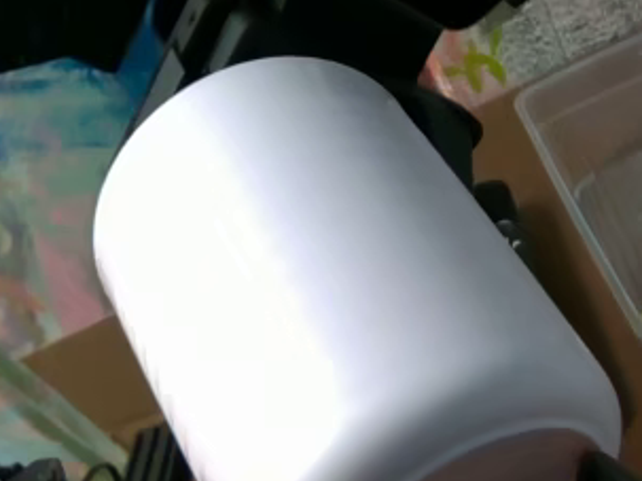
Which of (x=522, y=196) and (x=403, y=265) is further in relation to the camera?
(x=522, y=196)

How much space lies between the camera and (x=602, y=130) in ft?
1.960

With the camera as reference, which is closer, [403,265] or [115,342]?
[403,265]

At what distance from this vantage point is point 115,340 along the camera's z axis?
1076 mm

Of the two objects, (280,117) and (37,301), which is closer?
(280,117)

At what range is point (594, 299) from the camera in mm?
501

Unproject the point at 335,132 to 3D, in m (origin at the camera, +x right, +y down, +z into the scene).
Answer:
(0.003, -0.018, 0.116)

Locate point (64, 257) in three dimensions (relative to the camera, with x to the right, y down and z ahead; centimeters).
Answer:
(-37.0, 2.5, 99.4)

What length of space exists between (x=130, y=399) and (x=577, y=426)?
1.142 meters

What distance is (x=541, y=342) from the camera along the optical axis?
0.092 meters

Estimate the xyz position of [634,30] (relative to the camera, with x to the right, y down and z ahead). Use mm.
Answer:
(353, -236, 776)

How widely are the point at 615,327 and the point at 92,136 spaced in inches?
26.67

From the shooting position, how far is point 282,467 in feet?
0.287

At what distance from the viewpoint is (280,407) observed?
0.090 m

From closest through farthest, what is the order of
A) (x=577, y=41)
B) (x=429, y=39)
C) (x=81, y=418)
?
1. (x=429, y=39)
2. (x=577, y=41)
3. (x=81, y=418)

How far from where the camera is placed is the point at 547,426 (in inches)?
3.45

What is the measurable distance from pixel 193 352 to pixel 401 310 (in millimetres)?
34

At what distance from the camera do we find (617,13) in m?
0.766

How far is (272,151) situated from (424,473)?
5.5 centimetres

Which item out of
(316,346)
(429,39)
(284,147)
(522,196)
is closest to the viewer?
(316,346)

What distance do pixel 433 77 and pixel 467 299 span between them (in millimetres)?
759

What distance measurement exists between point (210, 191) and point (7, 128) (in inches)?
34.53

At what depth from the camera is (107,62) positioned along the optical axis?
23.6 cm
